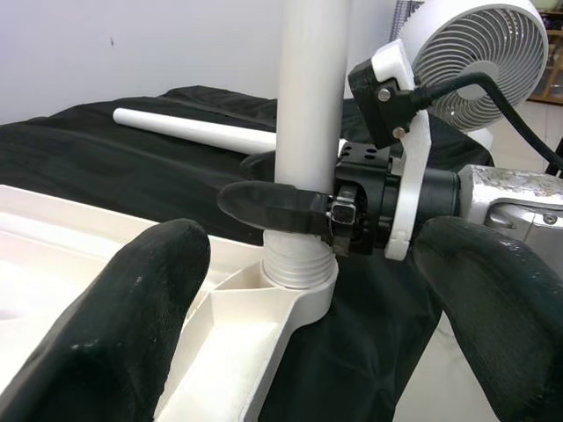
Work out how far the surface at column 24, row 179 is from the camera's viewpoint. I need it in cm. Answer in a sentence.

The surface at column 24, row 179 lies at roughly 38.4 cm from the camera.

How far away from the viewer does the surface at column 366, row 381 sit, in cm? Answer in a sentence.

The range from the camera to the surface at column 366, row 381 is 21.6 cm.

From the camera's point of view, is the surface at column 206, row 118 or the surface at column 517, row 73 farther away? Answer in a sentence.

Comparing how far the surface at column 517, row 73 and the surface at column 206, row 118 are from the camera, the farther is the surface at column 517, row 73.

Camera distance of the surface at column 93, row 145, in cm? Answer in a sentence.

The surface at column 93, row 145 lies at roughly 43.6 cm from the camera.

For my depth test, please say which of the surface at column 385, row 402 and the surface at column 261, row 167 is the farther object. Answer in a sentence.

Of the surface at column 385, row 402 and the surface at column 261, row 167, the camera is farther from the surface at column 261, row 167.

